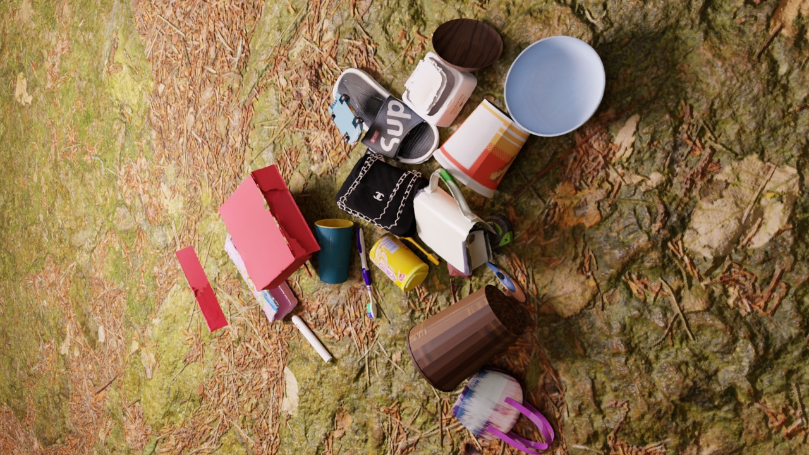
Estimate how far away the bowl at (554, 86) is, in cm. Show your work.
Edge pixels: (503, 87), (605, 87)
Physical span ≈ 15.8 cm
Span in pixels = 605 - 503 = 102 px
Focal length ≈ 580 px
Distance = focal length * physical span / span in pixels = 580 * 15.8 / 102 = 89.8 cm
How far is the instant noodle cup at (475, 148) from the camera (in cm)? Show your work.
Edge pixels: (511, 118), (457, 179)
Physical span ≈ 13.4 cm
Span in pixels = sqrt((511 - 457)^2 + (179 - 118)^2) = 81 px
Distance = focal length * physical span / span in pixels = 580 * 13.4 / 81 = 96.0 cm
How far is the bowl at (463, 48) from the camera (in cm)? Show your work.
Edge pixels: (432, 45), (503, 45)
Physical span ≈ 12.0 cm
Span in pixels = 503 - 432 = 71 px
Distance = focal length * physical span / span in pixels = 580 * 12.0 / 71 = 98.0 cm
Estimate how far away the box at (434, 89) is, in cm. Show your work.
Edge pixels: (465, 71), (431, 124)
Physical span ≈ 10.9 cm
Span in pixels = sqrt((465 - 431)^2 + (124 - 71)^2) = 63 px
Distance = focal length * physical span / span in pixels = 580 * 10.9 / 63 = 100.3 cm
